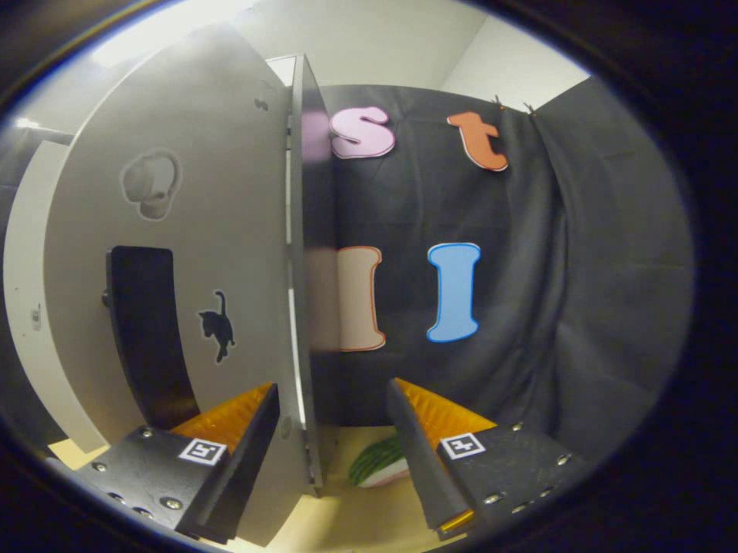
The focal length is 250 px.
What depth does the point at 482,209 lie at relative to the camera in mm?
660

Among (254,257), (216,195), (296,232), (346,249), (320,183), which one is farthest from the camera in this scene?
(346,249)

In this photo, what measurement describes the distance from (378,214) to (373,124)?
335mm

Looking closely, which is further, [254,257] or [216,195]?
[254,257]

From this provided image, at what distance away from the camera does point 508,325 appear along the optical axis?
68.5cm

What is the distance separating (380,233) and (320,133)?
0.328m

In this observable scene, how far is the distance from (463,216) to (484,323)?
359 mm

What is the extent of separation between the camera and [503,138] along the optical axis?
0.660 meters

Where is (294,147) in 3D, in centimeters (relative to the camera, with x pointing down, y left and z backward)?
(-19.8, 9.2, -27.9)

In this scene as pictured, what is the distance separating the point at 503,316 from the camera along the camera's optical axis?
2.240 feet

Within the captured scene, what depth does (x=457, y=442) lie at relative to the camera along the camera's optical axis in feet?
0.224

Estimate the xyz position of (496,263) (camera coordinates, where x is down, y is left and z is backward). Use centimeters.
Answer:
(-4.4, -38.7, -67.2)

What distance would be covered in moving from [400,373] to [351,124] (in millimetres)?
863

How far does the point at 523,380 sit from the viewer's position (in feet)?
2.328

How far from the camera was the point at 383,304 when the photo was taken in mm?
662

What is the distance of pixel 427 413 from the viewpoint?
10.1 centimetres

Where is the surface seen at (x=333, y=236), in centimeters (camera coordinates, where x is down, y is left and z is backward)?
(-10.0, 7.7, -53.5)

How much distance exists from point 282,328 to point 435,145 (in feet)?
2.344

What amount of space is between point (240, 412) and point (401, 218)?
627 millimetres

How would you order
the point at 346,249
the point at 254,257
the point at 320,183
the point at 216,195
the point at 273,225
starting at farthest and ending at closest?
the point at 346,249 > the point at 320,183 > the point at 273,225 > the point at 254,257 > the point at 216,195

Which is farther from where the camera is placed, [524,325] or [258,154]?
[524,325]

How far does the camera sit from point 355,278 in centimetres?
64.8

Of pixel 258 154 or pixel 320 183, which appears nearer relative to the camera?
pixel 258 154
